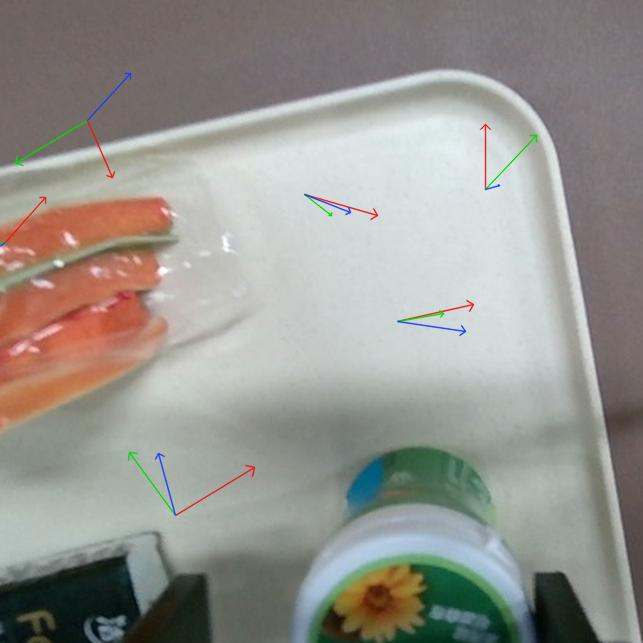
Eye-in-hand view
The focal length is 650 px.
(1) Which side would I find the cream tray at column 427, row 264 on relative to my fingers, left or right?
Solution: right
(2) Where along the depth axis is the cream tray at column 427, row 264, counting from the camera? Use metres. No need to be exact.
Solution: 0.21
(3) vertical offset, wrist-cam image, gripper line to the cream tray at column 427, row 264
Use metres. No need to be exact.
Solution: up by 0.08
